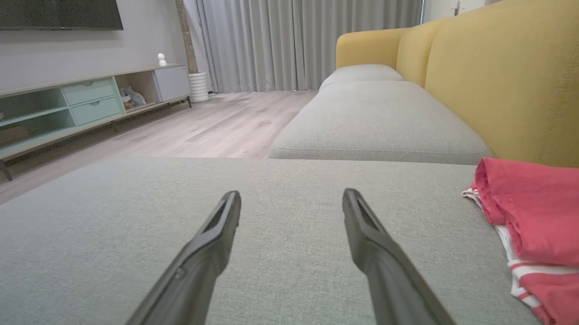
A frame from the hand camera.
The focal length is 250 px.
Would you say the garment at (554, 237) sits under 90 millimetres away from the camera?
Nope
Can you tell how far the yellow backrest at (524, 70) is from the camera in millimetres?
524 millimetres
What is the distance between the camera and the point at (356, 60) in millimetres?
2602 millimetres
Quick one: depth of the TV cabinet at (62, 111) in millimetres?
1767 millimetres
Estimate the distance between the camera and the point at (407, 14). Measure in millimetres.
2992 millimetres
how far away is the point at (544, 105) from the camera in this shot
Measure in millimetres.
469 millimetres
